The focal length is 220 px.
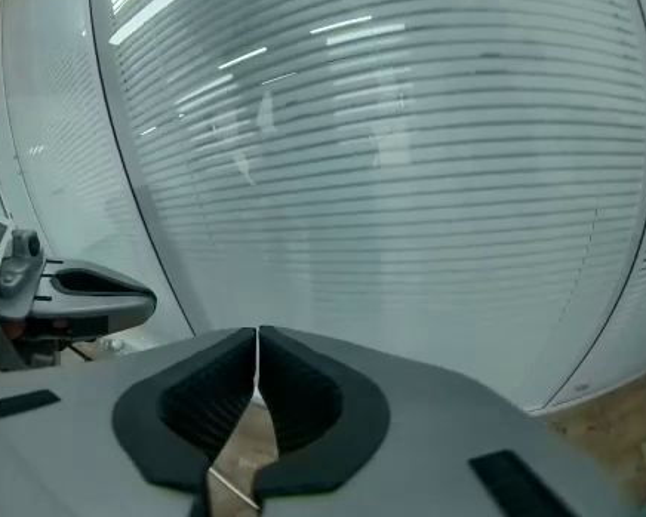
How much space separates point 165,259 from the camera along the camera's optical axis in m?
0.53

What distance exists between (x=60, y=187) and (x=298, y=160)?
3.326 ft

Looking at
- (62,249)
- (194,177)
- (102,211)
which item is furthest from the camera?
(62,249)

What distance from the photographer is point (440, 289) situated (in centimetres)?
43.0

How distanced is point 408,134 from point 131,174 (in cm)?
61.7

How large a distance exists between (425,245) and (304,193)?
0.743ft

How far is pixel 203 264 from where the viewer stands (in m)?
0.52

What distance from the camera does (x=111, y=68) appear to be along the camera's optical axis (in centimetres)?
24.9

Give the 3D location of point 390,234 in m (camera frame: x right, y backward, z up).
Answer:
(0.115, -0.389, 0.038)

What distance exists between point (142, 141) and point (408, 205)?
56.4cm

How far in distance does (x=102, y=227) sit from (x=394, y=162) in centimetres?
88.0

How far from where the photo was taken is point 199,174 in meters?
0.38

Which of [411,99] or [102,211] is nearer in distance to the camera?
[411,99]

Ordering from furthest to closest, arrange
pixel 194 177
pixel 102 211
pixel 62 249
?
pixel 62 249
pixel 102 211
pixel 194 177

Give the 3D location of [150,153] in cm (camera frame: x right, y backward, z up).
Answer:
(-38.0, -36.5, 23.0)

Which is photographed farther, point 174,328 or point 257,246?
point 174,328

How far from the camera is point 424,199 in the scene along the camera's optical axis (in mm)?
344

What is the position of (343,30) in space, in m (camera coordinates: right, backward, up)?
(0.050, -0.223, 0.311)

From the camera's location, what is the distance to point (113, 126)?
13.04 inches

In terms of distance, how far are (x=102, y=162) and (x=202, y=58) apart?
0.44m

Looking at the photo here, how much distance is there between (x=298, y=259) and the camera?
1.486 ft

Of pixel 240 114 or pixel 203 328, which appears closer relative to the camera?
pixel 240 114

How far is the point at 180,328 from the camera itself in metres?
0.70
